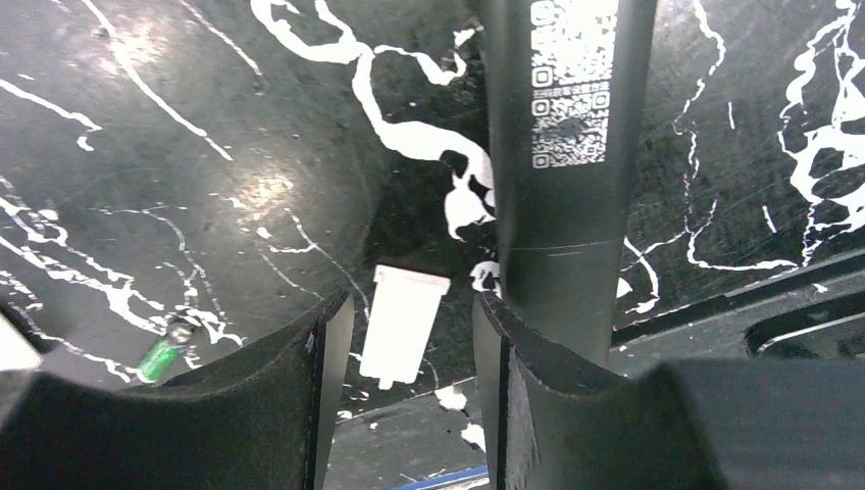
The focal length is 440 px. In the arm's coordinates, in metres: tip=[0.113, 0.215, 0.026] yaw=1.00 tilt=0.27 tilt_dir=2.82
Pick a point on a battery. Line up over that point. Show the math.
Battery: at (169, 347)
Going straight down, the gripper lands at: (413, 274)
Error right in the image ≈ -0.099 m
Error up in the image ≈ -0.035 m
Image right, in the arm's axes = (cos(yaw), sin(yaw)) = (cos(1.00), sin(1.00)) = (0.540, 0.841)
Image up, in the arm's axes = (-sin(yaw), cos(yaw)) = (-0.841, 0.540)
Move = error right * image right + error up * image up = -0.099 * (0.540, 0.841) + (-0.035) * (-0.841, 0.540) = (-0.024, -0.102) m
Goal = tip + move = (0.113, 0.215) + (-0.024, -0.102) = (0.089, 0.113) m
Length of the move = sqrt((-0.024)^2 + (-0.102)^2) = 0.105 m
Lined up already (within 0.02 m)? 0.105 >= 0.02, so no
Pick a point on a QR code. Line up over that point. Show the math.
QR code: at (571, 22)
Going straight down, the gripper lands at: (413, 274)
Error right in the image ≈ 0.039 m
Error up in the image ≈ 0.084 m
Image right, in the arm's axes = (cos(yaw), sin(yaw)) = (cos(1.00), sin(1.00)) = (0.540, 0.841)
Image up, in the arm's axes = (-sin(yaw), cos(yaw)) = (-0.841, 0.540)
Move = error right * image right + error up * image up = 0.039 * (0.540, 0.841) + 0.084 * (-0.841, 0.540) = (-0.050, 0.078) m
Goal = tip + move = (0.113, 0.215) + (-0.050, 0.078) = (0.063, 0.293) m
Length of the move = sqrt((-0.050)^2 + 0.078^2) = 0.093 m
Lined up already (within 0.02 m)? 0.093 >= 0.02, so no
